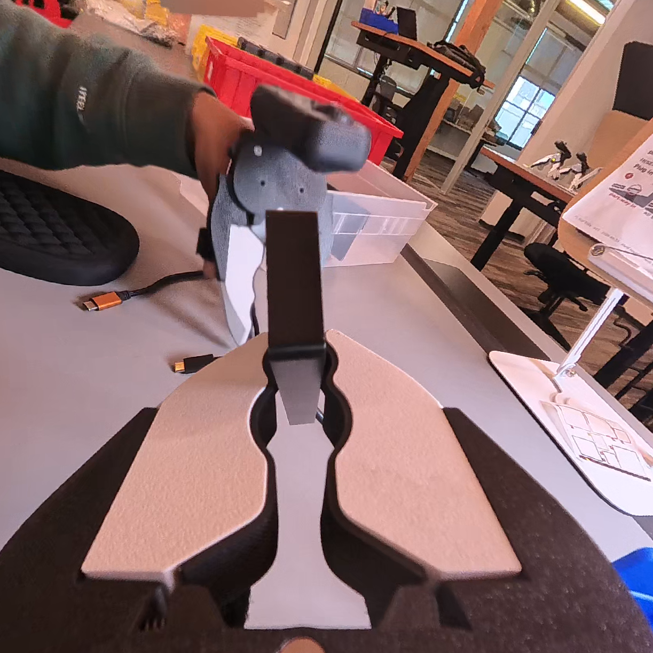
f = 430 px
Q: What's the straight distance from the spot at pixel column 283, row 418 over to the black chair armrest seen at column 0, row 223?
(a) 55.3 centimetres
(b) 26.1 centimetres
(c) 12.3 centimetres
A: b
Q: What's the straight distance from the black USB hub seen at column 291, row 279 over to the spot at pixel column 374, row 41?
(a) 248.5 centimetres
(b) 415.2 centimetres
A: b
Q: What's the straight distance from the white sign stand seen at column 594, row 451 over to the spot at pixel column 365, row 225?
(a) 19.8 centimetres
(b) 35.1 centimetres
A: b
